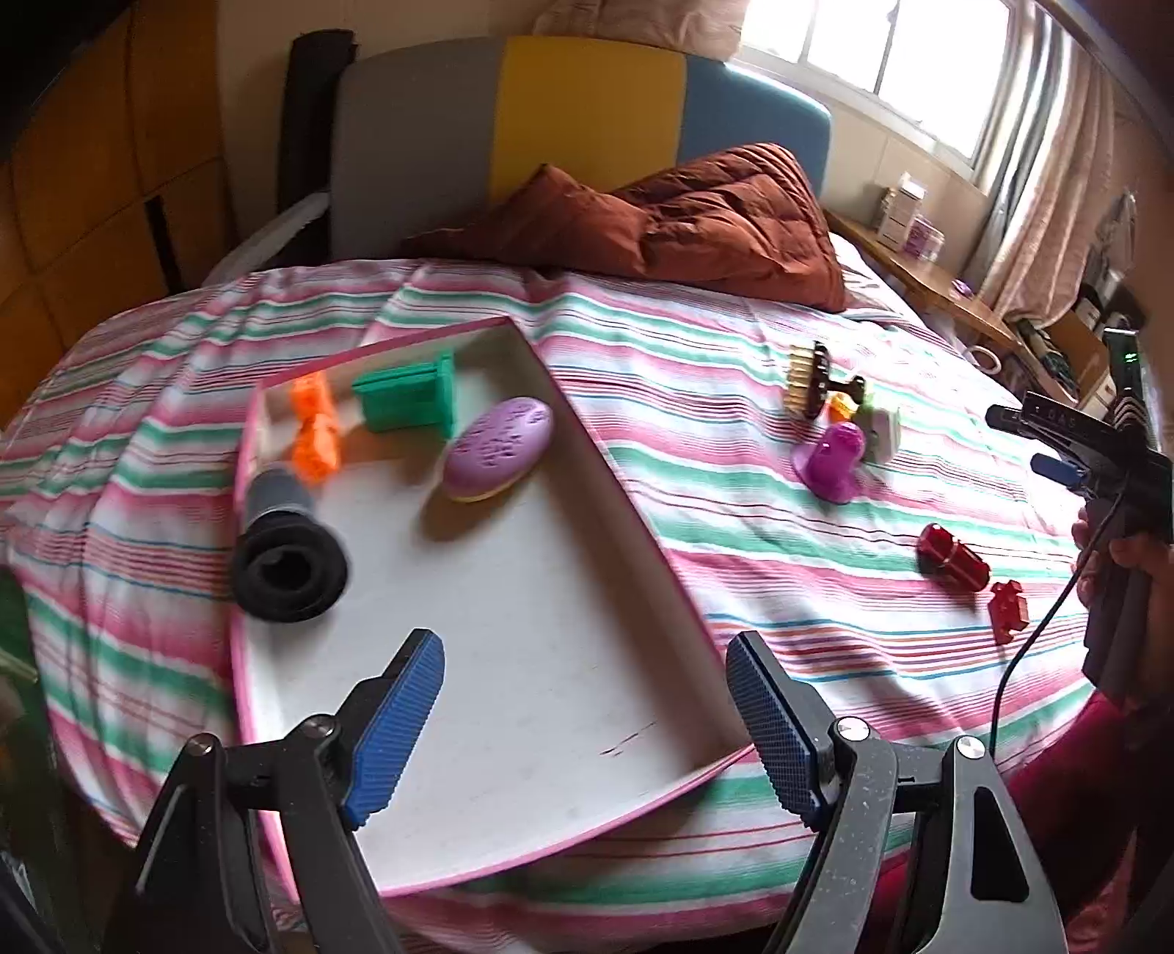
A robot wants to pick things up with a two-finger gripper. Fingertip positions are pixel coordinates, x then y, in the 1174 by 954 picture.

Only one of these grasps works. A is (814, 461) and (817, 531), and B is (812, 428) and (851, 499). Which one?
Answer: B

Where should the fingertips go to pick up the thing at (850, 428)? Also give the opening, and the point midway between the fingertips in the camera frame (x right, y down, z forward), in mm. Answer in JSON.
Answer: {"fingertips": [[801, 440], [858, 486]], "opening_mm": 52, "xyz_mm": [172, -36, 280]}

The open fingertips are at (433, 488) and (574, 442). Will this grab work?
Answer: No

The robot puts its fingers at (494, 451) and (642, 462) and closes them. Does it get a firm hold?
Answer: No

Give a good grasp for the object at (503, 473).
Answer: [[412, 473], [567, 492]]

